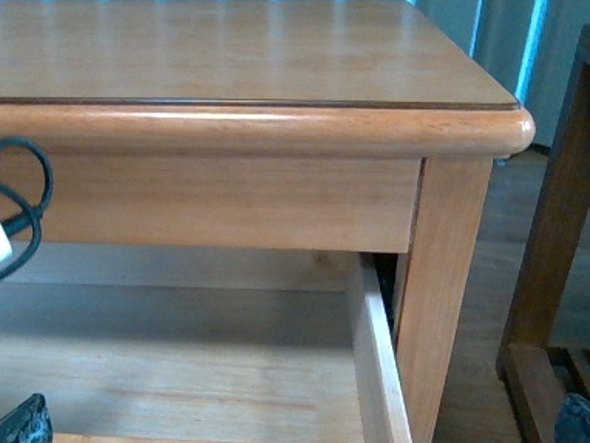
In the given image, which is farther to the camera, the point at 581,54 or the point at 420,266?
the point at 581,54

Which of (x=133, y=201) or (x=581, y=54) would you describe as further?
(x=581, y=54)

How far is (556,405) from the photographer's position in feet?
2.484

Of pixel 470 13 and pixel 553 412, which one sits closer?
pixel 553 412

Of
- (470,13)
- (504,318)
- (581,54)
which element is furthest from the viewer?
(470,13)

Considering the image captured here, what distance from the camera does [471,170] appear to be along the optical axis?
350mm

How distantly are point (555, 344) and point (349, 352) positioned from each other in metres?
0.519

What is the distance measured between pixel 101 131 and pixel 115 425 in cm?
19.1

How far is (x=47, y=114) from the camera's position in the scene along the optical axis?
1.060 feet

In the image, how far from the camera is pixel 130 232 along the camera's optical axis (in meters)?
0.367

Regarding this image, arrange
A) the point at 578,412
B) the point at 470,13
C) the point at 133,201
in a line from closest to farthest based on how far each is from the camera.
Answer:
the point at 578,412
the point at 133,201
the point at 470,13

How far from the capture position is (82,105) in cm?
32.7

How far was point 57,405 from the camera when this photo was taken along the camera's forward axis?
1.302 ft

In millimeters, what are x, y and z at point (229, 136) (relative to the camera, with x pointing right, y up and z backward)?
(-35, 44, -328)

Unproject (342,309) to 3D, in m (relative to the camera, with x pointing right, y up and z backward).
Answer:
(0.038, -0.072, -0.503)

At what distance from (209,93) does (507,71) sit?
1416 millimetres

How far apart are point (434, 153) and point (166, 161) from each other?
0.479ft

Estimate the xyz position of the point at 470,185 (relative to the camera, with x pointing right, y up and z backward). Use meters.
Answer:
(0.097, 0.019, -0.354)

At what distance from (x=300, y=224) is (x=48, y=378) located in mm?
217

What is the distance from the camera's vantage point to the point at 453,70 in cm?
40.1

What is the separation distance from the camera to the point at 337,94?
0.344m

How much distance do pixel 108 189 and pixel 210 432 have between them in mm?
166

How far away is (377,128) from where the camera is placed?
32.9 centimetres
